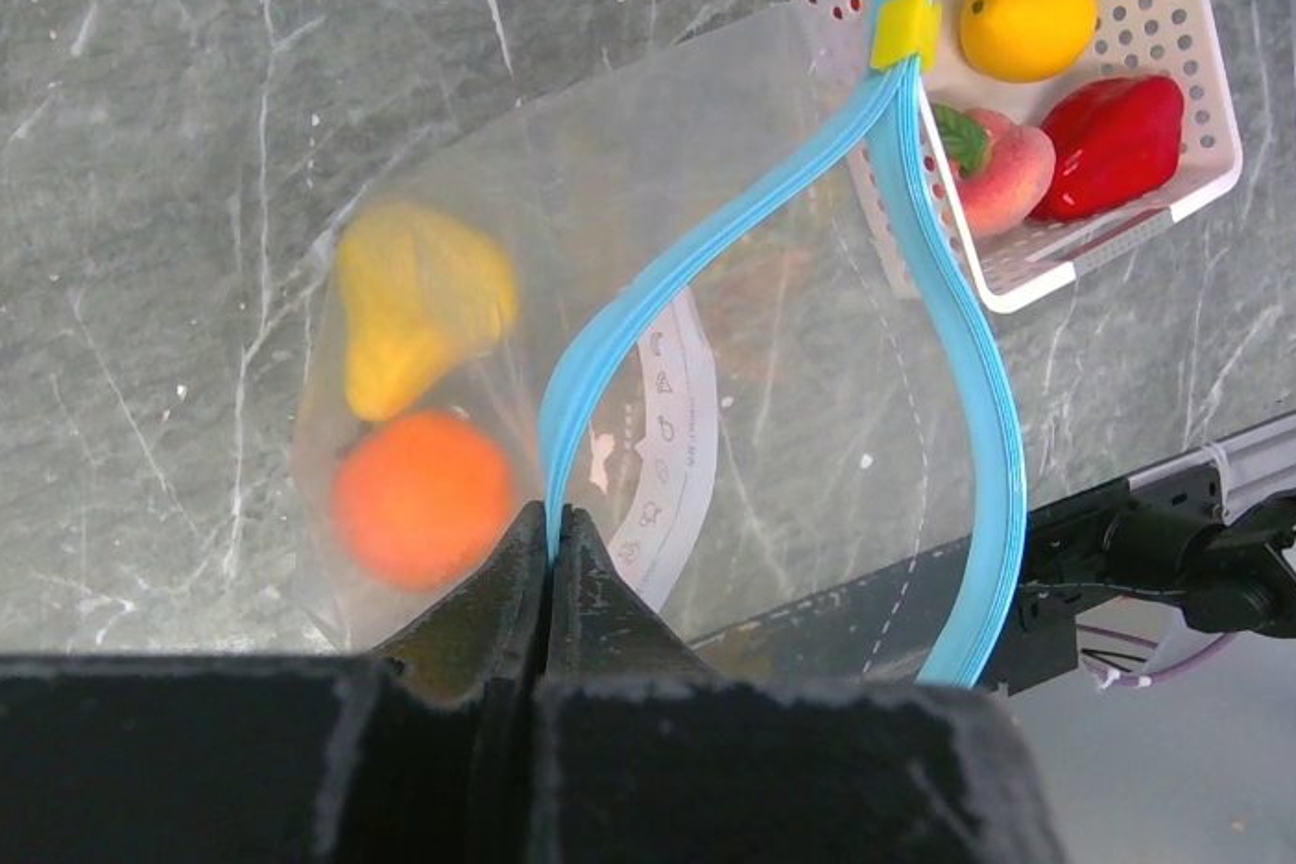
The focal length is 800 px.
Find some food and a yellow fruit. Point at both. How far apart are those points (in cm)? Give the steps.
Food: pixel (1116, 126), depth ≈ 45.7 cm
Yellow fruit: pixel (1029, 15), depth ≈ 44.0 cm
Difference across the image ≈ 8.1 cm
Depth difference = 45.7 - 44.0 = 1.7 cm
Straight-line distance = sqrt(difference across the image^2 + depth difference^2) = sqrt(8.1^2 + 1.7^2) = 8.3 cm
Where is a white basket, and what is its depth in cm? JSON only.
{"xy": [1023, 263], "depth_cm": 45.6}
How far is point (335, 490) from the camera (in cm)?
39.3
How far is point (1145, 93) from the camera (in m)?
0.456
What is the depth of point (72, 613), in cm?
36.9
